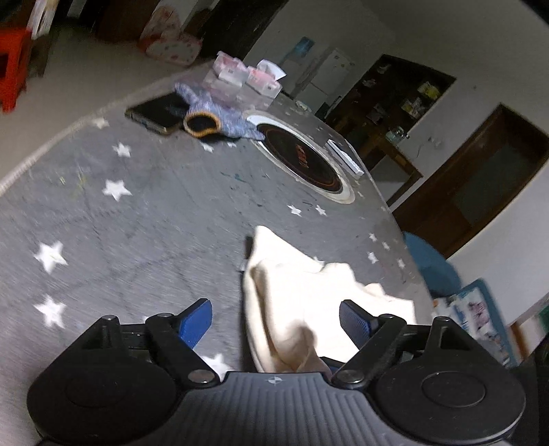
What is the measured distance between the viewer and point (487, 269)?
1.441 meters

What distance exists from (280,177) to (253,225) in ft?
0.484

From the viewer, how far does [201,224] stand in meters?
0.232

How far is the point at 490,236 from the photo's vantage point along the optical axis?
149.6 centimetres

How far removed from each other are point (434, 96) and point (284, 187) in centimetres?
338.2

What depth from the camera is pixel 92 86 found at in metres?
1.329

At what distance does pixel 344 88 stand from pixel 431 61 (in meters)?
1.863

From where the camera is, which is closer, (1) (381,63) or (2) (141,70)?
(2) (141,70)

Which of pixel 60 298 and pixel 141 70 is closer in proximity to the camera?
pixel 60 298

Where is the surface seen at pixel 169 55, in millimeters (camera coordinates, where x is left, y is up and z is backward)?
(1330, 2323, -2348)

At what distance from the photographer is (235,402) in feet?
0.164

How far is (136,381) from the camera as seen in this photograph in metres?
0.050

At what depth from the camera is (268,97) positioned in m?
0.754

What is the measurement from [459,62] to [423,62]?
737mm

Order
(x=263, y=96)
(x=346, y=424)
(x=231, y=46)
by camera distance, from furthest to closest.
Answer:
1. (x=231, y=46)
2. (x=263, y=96)
3. (x=346, y=424)

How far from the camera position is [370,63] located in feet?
12.445

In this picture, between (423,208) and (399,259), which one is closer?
(399,259)

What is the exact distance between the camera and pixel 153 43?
7.022 ft

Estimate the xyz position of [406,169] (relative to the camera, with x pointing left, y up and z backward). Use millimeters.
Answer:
(-1332, 729, -2302)

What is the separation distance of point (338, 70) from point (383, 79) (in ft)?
2.670

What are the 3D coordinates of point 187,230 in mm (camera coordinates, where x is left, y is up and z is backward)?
(79, 9, -218)

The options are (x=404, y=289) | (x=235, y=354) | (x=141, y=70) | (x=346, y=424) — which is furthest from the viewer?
(x=141, y=70)

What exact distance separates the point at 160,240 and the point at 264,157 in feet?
0.898
